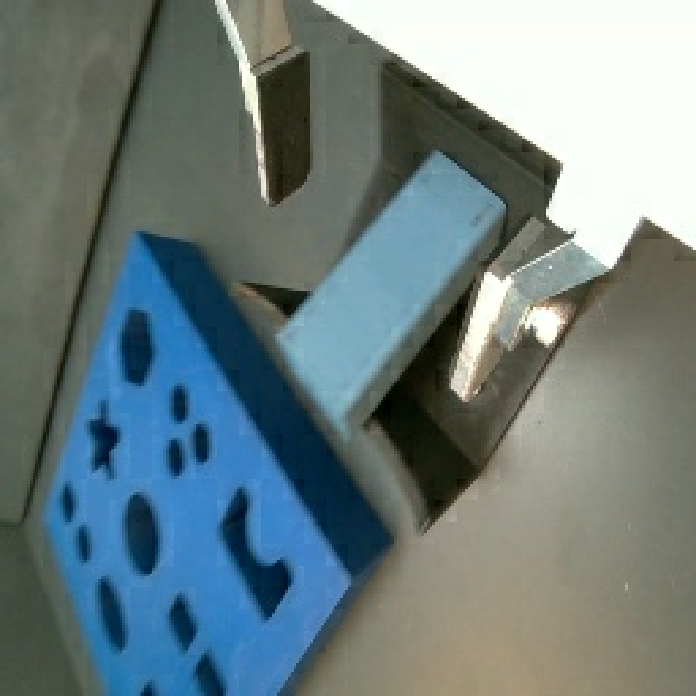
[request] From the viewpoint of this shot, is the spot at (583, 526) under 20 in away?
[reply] Yes.
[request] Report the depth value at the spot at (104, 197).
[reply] Approximately 16 in.
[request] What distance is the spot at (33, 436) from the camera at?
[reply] Approximately 19 in.
